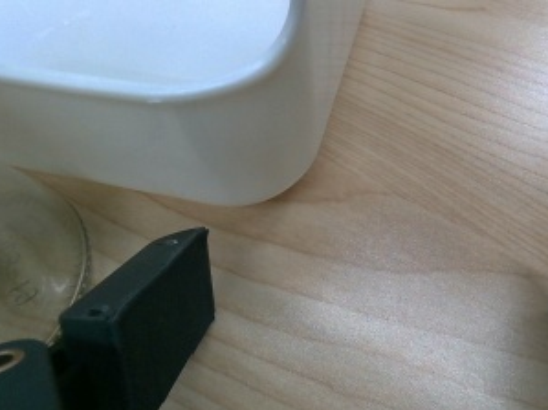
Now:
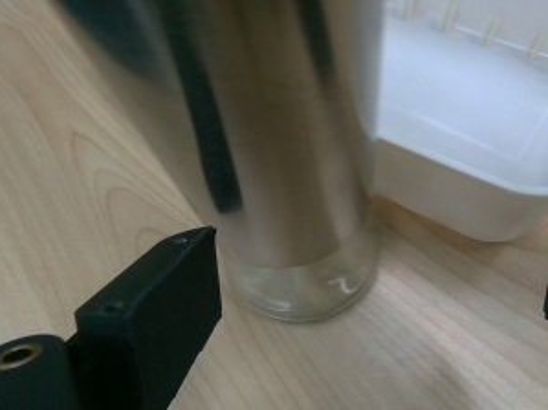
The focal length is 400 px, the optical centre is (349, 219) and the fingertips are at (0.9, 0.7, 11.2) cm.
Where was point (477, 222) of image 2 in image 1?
[201, 175]
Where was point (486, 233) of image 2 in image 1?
[237, 191]
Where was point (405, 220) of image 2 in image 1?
[140, 206]
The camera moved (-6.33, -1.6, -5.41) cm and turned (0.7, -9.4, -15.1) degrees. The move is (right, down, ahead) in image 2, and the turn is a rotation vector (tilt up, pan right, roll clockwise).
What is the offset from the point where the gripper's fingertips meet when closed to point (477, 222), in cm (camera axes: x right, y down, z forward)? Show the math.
In image 1: (201, 175)
Lens distortion: small
Corrected for the turn = (201, 175) rotated by (-0.7, 9.4, 15.1) degrees = (286, 155)
Parallax in x = 286 - 477 = -191 px
Pixels from centre = 286 - 349 = -63 px
Depth = (focal length * move right - pixels from centre * move ahead) / parallax = (400 * (-6.33) - (-63) * (-5.41)) / (-191) = (-2532 - 340.83) / (-191) = -2872.83 / (-191) = 15.0 cm
Right of the camera = (x - centre x) * depth / focal length = (477 - 349) * 15.0 / 400 = 4.8 cm
Down from the camera = (y - centre y) * depth / focal length = (222 - 219) * 15.0 / 400 = 0.1 cm
From the fingertips = (right, down, depth) - fingertips = (4.8, 0.1, 15.0) - (0.9, 0.7, 11.2) = (3.9, -0.6, 3.8) cm
Between the fingers? no
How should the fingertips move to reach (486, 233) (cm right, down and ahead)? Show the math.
In image 1: (237, 191)
Lens distortion: small
Corrected for the turn = (237, 191) rotated by (-0.7, 9.4, 15.1) degrees = (315, 178)
Parallax in x = 315 - 486 = -171 px
Pixels from centre = 315 - 349 = -34 px
Depth = (focal length * move right - pixels from centre * move ahead) / parallax = (400 * (-6.33) - (-34) * (-5.41)) / (-171) = (-2532 - 183.94) / (-171) = -2715.94 / (-171) = 15.9 cm
Right of the camera = (x - centre x) * depth / focal length = (486 - 349) * 15.9 / 400 = 5.4 cm
Down from the camera = (y - centre y) * depth / focal length = (233 - 219) * 15.9 / 400 = 0.6 cm
From the fingertips = (right, down, depth) - fingertips = (5.4, 0.6, 15.9) - (0.9, 0.7, 11.2) = (4.5, -0.1, 4.7) cm
Between the fingers? no
